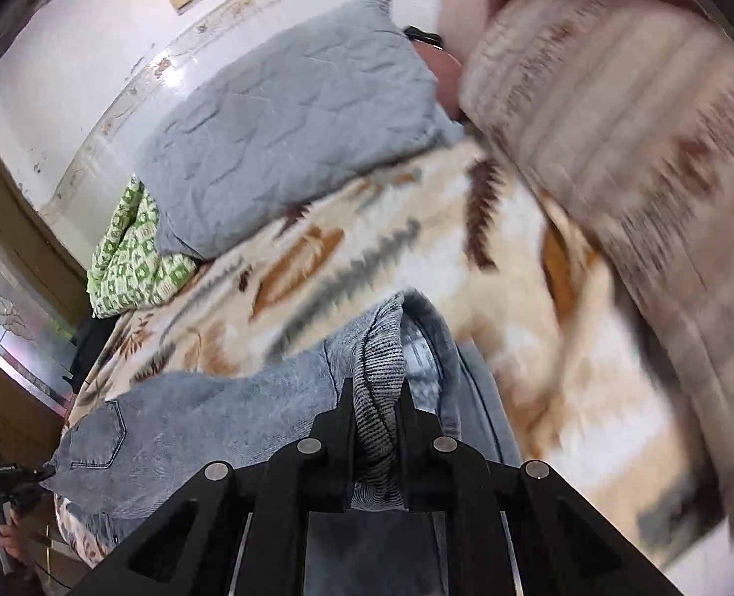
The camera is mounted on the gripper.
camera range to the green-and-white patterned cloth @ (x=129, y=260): 57.1 cm
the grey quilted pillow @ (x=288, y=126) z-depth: 46.0 cm
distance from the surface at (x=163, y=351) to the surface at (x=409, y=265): 43.9 cm
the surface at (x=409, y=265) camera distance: 32.1 cm
